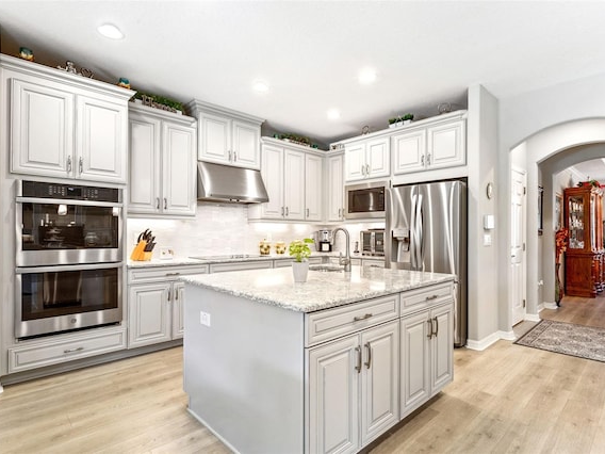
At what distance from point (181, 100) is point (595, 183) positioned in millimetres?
7875

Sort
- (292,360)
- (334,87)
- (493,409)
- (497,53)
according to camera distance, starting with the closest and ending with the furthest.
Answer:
1. (292,360)
2. (493,409)
3. (497,53)
4. (334,87)

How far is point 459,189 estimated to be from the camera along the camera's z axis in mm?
3590

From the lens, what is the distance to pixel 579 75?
333cm

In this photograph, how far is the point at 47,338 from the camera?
115 inches

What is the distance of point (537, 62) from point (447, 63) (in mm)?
828

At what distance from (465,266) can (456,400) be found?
5.25 ft

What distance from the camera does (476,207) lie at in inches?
143

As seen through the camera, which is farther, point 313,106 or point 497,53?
point 313,106

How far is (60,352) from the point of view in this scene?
298cm

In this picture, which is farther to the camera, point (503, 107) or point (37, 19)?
point (503, 107)

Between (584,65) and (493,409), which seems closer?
(493,409)

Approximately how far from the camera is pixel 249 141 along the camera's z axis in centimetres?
466

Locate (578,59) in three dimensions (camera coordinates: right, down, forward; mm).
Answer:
(2534, -1537, 3030)

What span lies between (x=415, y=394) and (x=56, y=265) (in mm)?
3062

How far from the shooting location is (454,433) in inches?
82.6

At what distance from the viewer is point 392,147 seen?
4.41m

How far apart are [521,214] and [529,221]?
305 millimetres

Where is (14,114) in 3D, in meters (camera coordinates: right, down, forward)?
(-2.33, -0.91, 2.77)

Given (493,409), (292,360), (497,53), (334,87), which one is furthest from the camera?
(334,87)

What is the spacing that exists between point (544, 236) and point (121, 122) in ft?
21.1

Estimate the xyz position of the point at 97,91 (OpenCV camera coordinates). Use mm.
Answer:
(-1916, -1271, 3185)

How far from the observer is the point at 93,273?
124 inches
